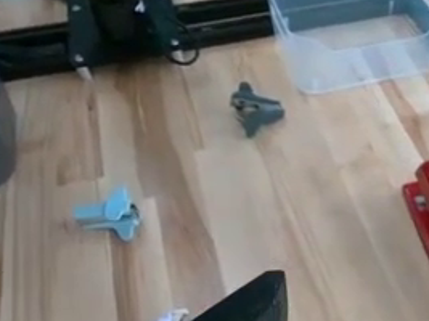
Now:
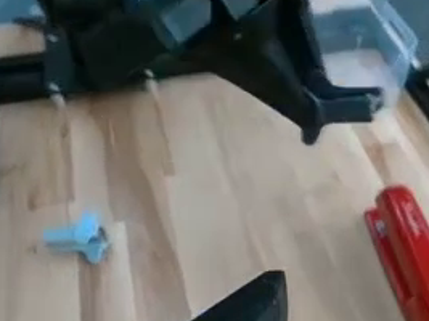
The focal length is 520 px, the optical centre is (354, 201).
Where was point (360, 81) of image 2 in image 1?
[394, 49]
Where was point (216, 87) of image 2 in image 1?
[243, 57]
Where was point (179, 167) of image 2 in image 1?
[208, 140]
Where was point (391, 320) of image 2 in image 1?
out of view
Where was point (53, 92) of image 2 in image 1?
[79, 64]
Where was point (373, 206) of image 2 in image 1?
[413, 180]
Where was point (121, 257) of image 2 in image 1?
[153, 234]
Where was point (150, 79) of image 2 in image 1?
[176, 49]
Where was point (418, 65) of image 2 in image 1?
out of view
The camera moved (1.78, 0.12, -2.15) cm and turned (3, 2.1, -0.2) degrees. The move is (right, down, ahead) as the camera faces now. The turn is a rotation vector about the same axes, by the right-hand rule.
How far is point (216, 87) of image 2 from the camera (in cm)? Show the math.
Same point in image 1: (243, 57)
Lens distortion: small
Corrected for the turn = (243, 57) rotated by (-3, -2.1, 0.2) degrees = (225, 84)
Shift in x = 225 − 216 = 9 px, too small to triangulate
Estimated depth ≈ 66.3 cm
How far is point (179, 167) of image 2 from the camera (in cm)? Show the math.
Same point in image 1: (208, 140)
Lens distortion: small
Corrected for the turn = (208, 140) rotated by (-3, -2.1, 0.2) degrees = (188, 166)
Shift in x = 188 − 179 = 9 px, too small to triangulate
Estimated depth ≈ 56.4 cm
